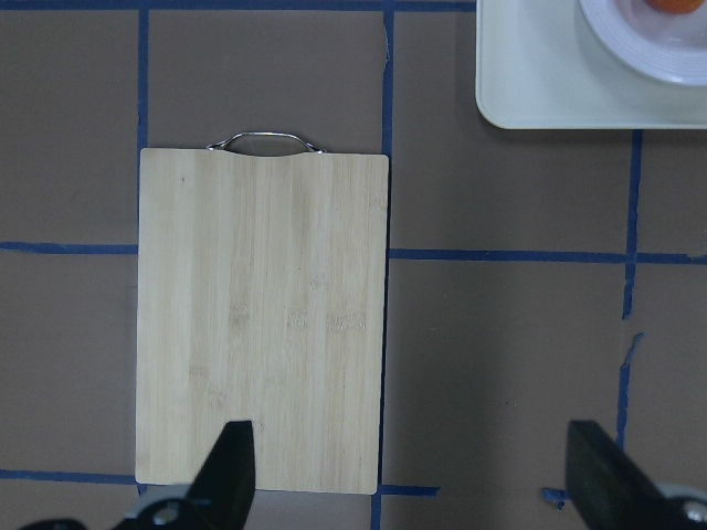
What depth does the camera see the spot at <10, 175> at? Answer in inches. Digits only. 20.2
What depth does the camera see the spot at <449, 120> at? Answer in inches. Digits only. 19.5
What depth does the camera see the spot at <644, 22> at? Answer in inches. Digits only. 19.1
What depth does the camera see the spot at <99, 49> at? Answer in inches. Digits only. 19.8
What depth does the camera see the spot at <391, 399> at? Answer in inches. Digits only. 20.1
